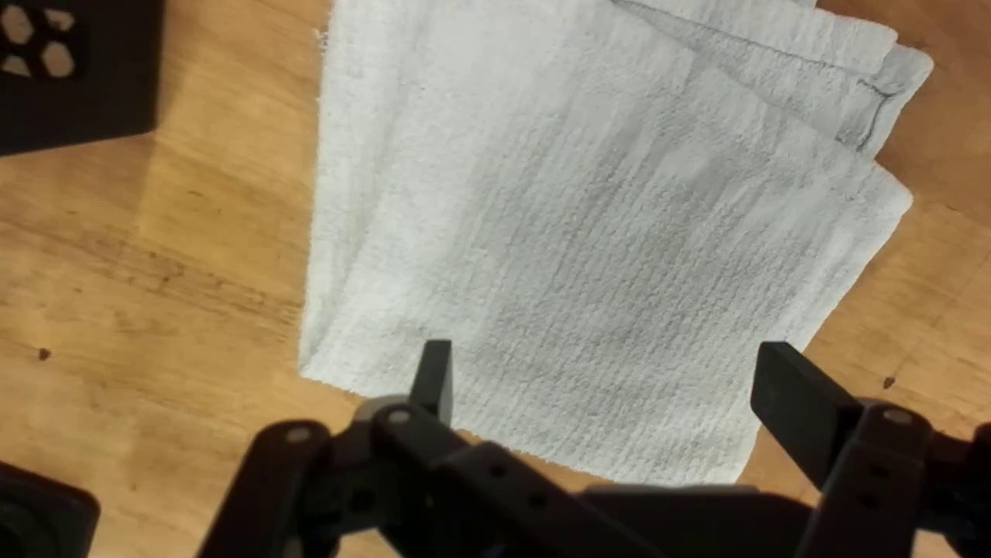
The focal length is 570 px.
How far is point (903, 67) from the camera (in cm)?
21.5
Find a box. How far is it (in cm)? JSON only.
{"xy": [101, 96], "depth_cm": 19.7}
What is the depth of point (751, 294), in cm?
25.4
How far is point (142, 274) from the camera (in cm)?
25.2
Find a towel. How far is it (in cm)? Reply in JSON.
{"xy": [573, 225], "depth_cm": 24.5}
